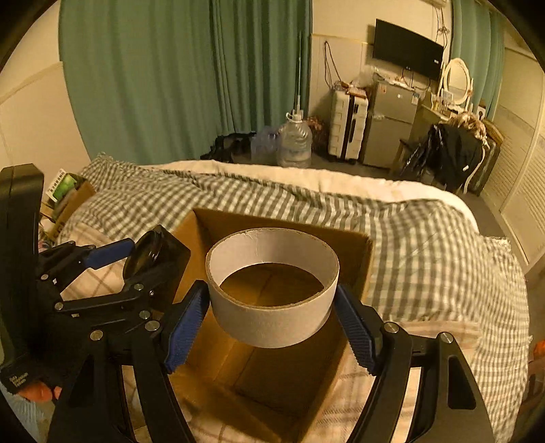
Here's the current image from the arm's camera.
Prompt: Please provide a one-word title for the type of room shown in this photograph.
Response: Bedroom

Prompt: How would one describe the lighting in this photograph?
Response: Bright and warm

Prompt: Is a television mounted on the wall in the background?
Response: Yes, a television is mounted on the wall.

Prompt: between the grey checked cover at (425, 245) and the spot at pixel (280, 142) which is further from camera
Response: the spot at pixel (280, 142)

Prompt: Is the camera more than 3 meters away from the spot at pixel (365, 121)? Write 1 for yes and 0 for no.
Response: 0

